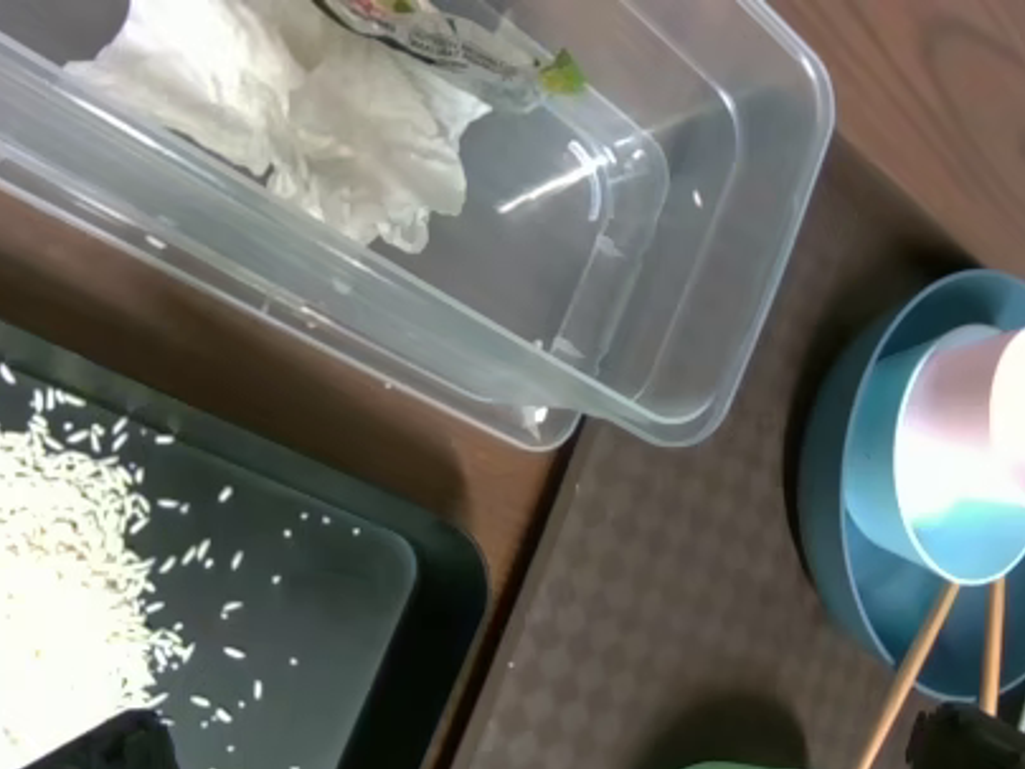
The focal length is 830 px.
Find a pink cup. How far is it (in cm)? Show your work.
Pixel: (1003, 414)
Edge pixels: (994, 499), (1019, 331)
Span in pixels = √((1019 − 994)² + (499 − 331)²) = 170 px
Real span ≈ 6.8 cm
Depth = focal length × real span / span in pixels = 830 × 6.8 / 170 = 33.2 cm
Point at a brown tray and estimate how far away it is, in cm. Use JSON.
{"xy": [676, 661], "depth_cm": 35.9}
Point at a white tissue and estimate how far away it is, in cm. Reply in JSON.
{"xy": [326, 112], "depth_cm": 24.2}
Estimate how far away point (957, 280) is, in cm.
37.4
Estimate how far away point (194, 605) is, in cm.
26.2
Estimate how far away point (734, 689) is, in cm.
37.6
